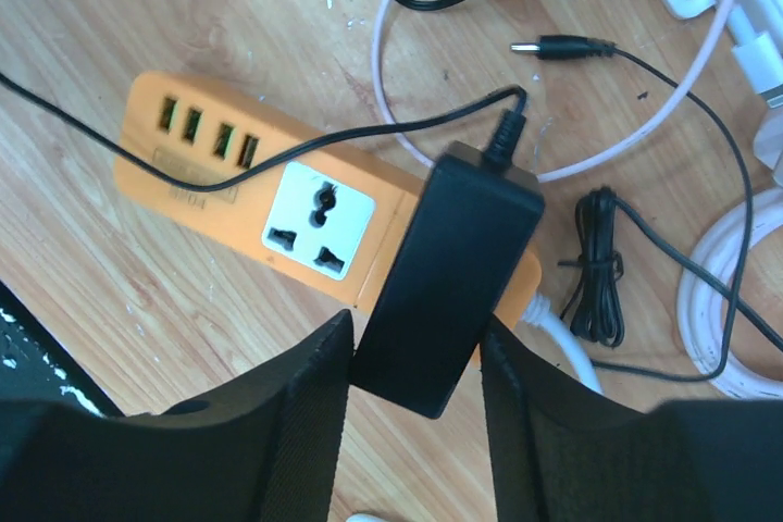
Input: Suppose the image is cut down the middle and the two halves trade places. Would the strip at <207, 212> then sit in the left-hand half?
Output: no
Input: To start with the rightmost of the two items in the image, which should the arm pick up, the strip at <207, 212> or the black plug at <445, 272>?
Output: the black plug
